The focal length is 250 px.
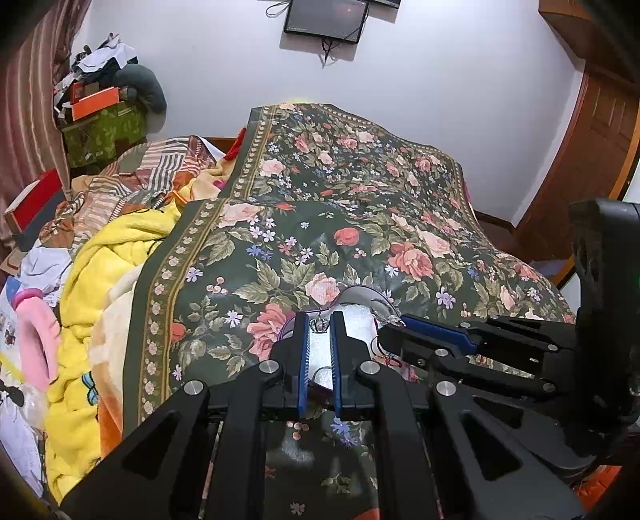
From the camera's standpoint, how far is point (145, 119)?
1.109m

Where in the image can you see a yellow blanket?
(100, 279)

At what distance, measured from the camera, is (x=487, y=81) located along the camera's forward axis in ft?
3.370

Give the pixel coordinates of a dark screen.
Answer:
[324,18]

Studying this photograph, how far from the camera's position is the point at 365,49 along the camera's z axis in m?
0.988

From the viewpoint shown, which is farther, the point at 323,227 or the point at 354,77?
the point at 354,77

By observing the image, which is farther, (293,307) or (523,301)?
(523,301)

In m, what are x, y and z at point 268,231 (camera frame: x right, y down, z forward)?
(-0.059, -0.030, 0.267)

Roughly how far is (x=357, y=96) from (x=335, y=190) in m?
1.082

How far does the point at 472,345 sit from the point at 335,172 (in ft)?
1.708

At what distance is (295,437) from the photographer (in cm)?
13.0

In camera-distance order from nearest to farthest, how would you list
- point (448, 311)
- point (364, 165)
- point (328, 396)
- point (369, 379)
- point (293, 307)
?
point (369, 379) → point (328, 396) → point (293, 307) → point (448, 311) → point (364, 165)

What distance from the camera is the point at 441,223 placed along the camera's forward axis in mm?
583

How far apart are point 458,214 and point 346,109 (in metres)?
0.996

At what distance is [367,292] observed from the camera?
204 millimetres

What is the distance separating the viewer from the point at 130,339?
0.562 feet

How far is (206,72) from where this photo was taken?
100.8cm

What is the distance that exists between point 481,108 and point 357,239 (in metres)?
1.717

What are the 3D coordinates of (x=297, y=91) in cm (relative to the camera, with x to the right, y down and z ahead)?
(-13.5, -95.4, 117.8)
